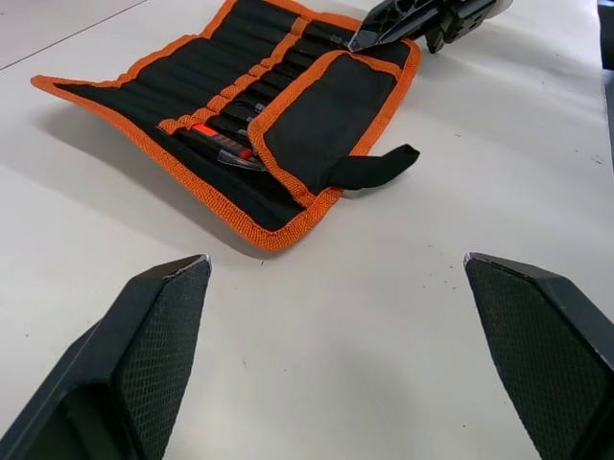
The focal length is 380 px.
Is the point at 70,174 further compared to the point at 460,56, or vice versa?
the point at 460,56

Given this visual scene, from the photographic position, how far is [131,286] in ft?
0.236

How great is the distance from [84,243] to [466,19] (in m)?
0.279

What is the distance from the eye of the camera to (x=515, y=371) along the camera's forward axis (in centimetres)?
7.7

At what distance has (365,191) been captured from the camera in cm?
21.1

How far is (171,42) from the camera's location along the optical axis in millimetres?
267

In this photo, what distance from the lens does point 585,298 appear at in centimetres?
6.9

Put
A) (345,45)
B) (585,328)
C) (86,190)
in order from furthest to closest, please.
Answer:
(345,45) → (86,190) → (585,328)

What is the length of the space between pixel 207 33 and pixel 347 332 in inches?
9.72

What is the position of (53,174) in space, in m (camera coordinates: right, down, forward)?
(-0.135, -0.028, 0.199)

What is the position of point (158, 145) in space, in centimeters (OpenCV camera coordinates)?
(-7.1, -4.0, 18.0)

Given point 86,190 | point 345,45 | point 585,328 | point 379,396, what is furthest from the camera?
point 345,45

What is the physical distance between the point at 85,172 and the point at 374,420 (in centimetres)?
18.7

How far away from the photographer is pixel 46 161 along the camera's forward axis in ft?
0.668

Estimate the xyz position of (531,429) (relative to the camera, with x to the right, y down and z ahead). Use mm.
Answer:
(44, 39, 72)

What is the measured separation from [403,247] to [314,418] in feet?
0.303

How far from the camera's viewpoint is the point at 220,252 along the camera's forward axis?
18.0cm

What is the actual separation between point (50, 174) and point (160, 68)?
0.100 meters

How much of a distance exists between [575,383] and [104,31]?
0.351 m

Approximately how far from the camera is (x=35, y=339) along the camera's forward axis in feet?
0.477

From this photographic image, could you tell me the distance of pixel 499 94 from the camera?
29.1 cm

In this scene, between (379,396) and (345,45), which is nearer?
(379,396)

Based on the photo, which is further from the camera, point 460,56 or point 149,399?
point 460,56
